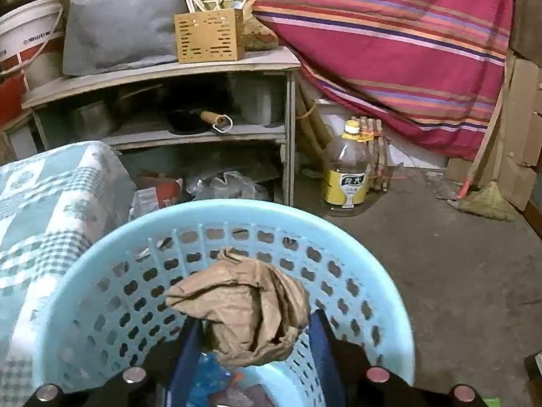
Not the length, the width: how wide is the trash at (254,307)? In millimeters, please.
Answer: 44
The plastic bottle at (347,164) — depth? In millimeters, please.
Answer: 964
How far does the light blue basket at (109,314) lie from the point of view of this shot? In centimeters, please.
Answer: 23.8
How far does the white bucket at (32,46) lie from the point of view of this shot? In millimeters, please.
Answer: 652
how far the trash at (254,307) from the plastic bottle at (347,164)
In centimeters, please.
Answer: 95.5
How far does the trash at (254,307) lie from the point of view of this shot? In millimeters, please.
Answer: 103
